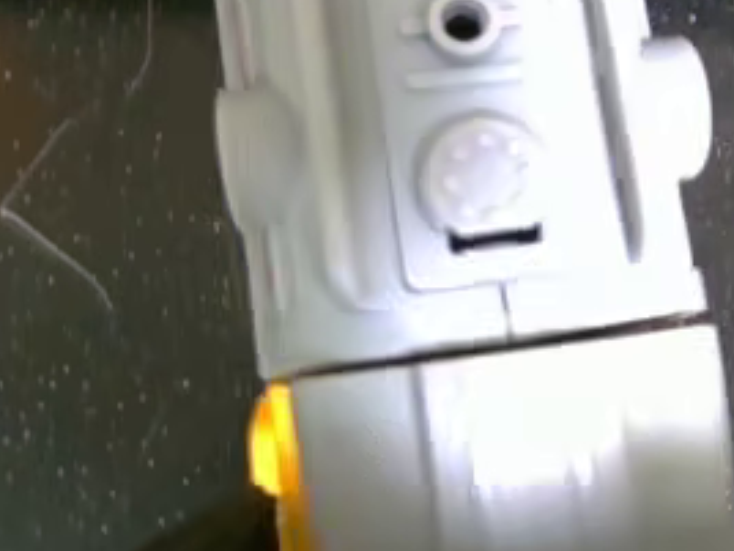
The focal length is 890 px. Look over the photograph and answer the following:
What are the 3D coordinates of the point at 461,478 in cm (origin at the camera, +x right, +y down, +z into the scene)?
(0.9, 1.8, 7.8)

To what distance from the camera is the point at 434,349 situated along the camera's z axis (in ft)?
0.260

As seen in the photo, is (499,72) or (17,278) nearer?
(499,72)

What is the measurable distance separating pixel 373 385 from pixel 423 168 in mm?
20

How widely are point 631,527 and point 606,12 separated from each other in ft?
0.157

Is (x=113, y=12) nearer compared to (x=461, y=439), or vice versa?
(x=461, y=439)

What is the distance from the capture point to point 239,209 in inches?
3.34

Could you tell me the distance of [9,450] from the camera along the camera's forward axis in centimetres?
14.8

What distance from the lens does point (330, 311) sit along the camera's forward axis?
8.0 cm

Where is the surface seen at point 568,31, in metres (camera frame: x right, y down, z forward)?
(0.019, -0.023, 0.081)

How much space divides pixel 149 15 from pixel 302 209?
9.1cm

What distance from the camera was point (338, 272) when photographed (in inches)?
3.12

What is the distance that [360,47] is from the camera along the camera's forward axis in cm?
8.1

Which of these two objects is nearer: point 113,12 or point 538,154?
point 538,154

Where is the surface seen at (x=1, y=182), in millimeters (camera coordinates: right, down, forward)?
(-58, -15, 154)

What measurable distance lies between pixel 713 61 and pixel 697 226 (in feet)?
0.101

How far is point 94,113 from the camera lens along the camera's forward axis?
15.5 cm

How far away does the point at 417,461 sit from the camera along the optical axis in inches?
3.10

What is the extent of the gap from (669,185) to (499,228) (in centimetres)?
1.7

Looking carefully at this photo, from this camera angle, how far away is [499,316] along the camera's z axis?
7.9 cm
